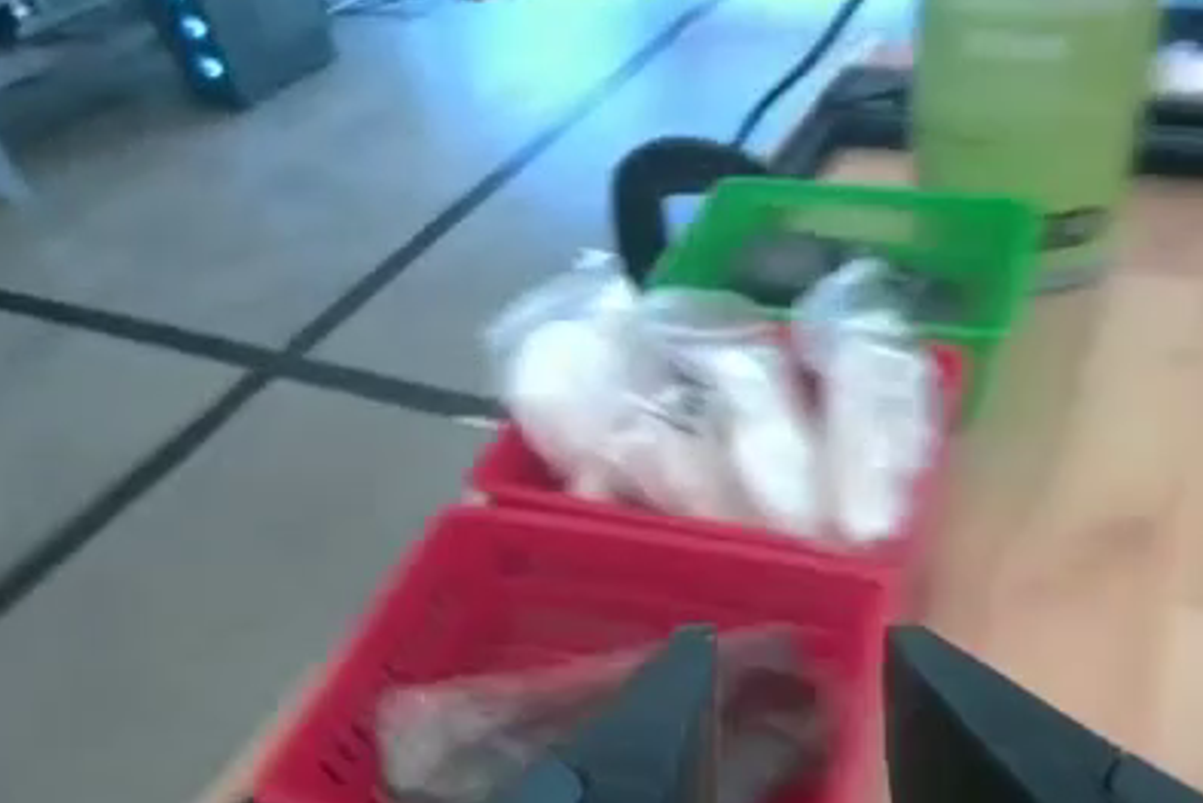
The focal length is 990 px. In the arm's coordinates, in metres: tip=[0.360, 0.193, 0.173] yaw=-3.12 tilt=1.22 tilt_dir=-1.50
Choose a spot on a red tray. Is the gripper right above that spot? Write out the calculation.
Red tray: pixel (523, 590)
Where the gripper would land: below the image
Gap right in the image ≈ -0.099 m
Gap up in the image ≈ 0.162 m
Image right, in the arm's axes = (cos(yaw), sin(yaw)) = (cos(-3.12), sin(-3.12)) = (-1.000, -0.022)
Image up, in the arm's axes = (-sin(yaw), cos(yaw)) = (0.022, -1.000)
Move = gap right * image right + gap up * image up = -0.099 * (-1.000, -0.022) + 0.162 * (0.022, -1.000) = (0.103, -0.160) m
New position = tip + move = (0.360, 0.193) + (0.103, -0.160) = (0.463, 0.033) m
Distance to move = sqrt(0.103^2 + (-0.160)^2) = 0.190 m
Lined up (within 0.02 m)? 0.190 >= 0.02, so no
